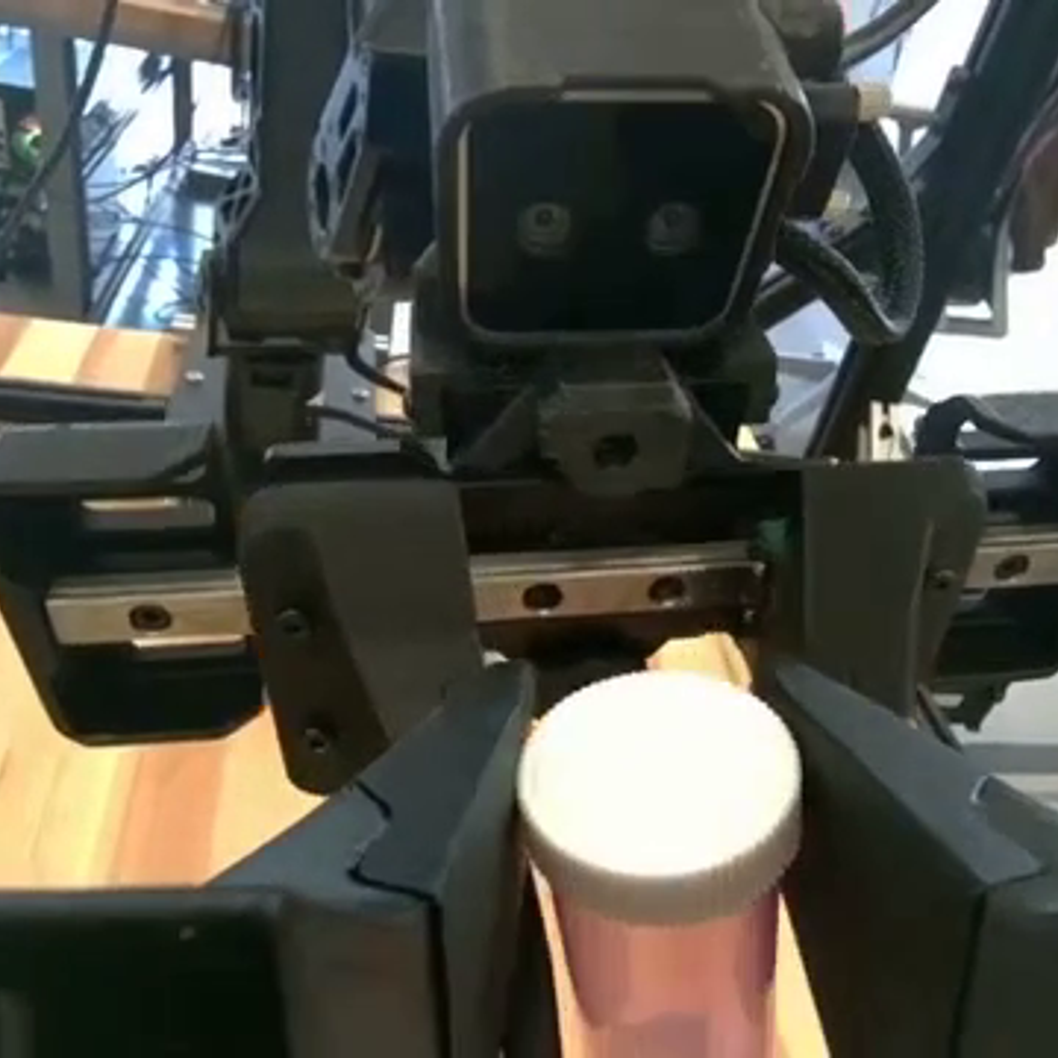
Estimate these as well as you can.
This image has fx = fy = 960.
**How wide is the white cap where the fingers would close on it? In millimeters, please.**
24 mm

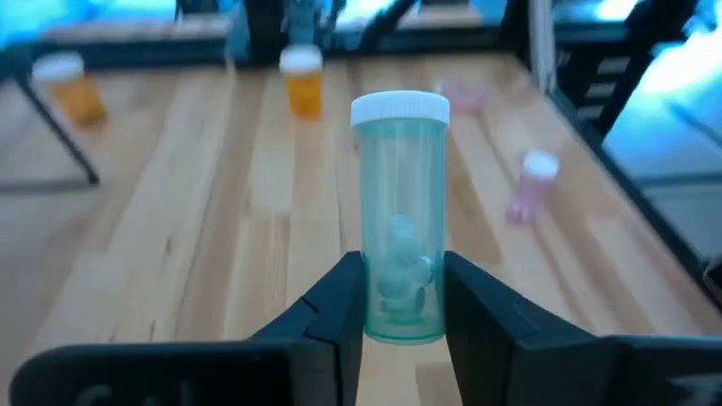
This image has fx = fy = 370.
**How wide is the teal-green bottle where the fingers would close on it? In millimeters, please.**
23 mm

